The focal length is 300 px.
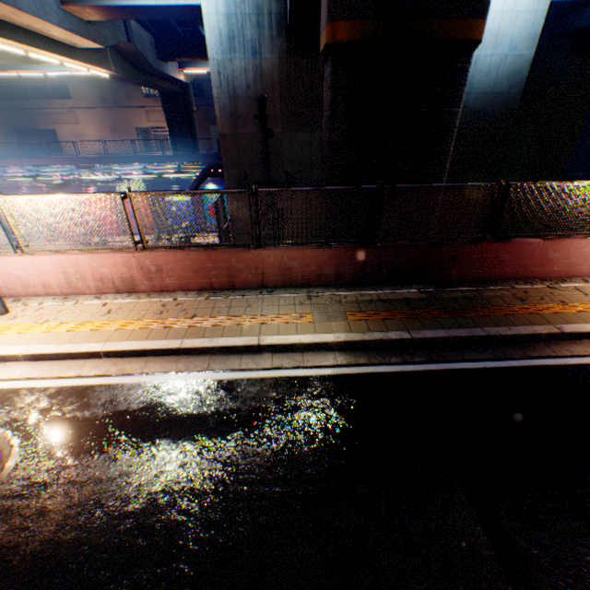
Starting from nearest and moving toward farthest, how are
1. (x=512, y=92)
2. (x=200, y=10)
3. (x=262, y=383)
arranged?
(x=262, y=383)
(x=200, y=10)
(x=512, y=92)

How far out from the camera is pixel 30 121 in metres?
42.0

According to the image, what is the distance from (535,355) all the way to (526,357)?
0.16 metres

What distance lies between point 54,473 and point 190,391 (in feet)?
5.78

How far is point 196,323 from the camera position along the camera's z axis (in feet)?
19.1

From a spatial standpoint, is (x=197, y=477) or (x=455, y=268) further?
(x=455, y=268)

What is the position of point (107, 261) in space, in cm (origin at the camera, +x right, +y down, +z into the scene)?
(-408, -73, 642)

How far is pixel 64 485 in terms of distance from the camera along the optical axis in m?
3.43

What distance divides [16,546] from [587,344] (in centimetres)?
861

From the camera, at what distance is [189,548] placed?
2895mm

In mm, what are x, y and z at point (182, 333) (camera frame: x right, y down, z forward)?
(-2126, 720, 5555)

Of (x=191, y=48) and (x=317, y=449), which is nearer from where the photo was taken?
(x=317, y=449)

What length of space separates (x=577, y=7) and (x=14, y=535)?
82.1 feet

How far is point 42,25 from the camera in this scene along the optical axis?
11.9 meters

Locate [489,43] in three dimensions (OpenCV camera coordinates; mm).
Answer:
(9026, -11629, 13656)

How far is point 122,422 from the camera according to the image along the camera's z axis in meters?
4.14

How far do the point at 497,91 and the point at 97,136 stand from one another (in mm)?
49872

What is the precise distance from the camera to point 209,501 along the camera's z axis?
325 centimetres

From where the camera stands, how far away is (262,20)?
12.9 meters

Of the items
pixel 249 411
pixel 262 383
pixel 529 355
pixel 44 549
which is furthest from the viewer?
pixel 529 355

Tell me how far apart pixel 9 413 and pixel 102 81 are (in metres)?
51.7

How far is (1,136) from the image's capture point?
4253 centimetres
